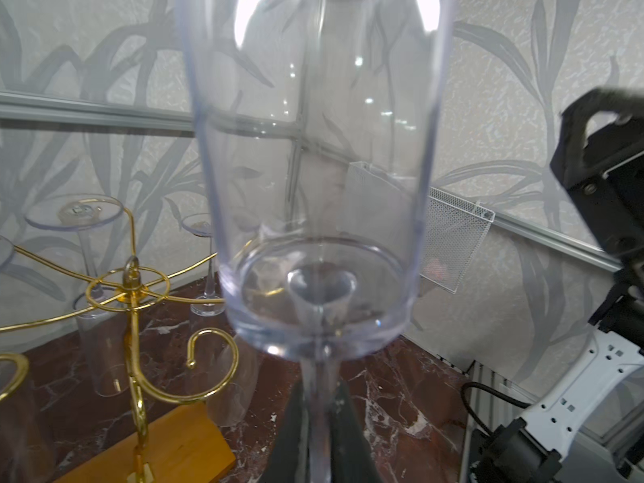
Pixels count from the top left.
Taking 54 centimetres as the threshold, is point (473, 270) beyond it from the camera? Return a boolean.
True
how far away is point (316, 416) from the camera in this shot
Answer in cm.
7.7 centimetres.
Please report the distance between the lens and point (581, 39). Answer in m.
0.505 metres.
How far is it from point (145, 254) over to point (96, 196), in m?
0.169 metres.
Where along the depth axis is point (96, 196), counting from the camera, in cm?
51.1 centimetres.
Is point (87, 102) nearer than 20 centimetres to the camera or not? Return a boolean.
False
